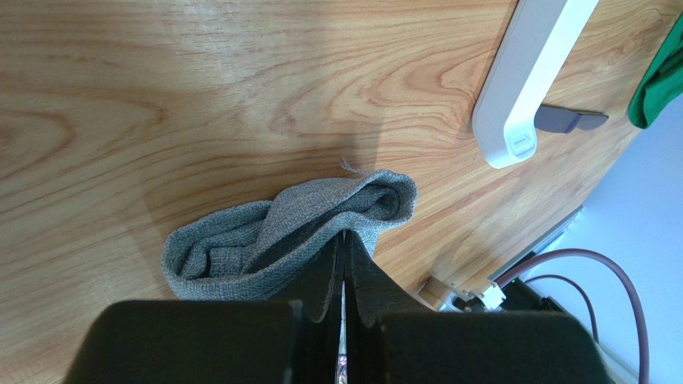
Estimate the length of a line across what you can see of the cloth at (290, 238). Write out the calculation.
True span ≈ 9.4 cm
Endpoints: (167, 280), (417, 196)
Span in pixels = √((417 − 167)² + (280 − 196)²) = 264 px
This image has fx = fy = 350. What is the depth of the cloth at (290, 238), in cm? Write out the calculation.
Distance from the camera = focal length × true span / span in pixels = 350 × 9.4 / 264 = 12.5 cm
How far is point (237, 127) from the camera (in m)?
0.10
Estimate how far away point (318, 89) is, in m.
0.11
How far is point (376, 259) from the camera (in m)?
0.22
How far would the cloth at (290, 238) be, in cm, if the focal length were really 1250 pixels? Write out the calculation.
Distance from the camera = focal length × true span / span in pixels = 1250 × 9.4 / 264 = 44.5 cm
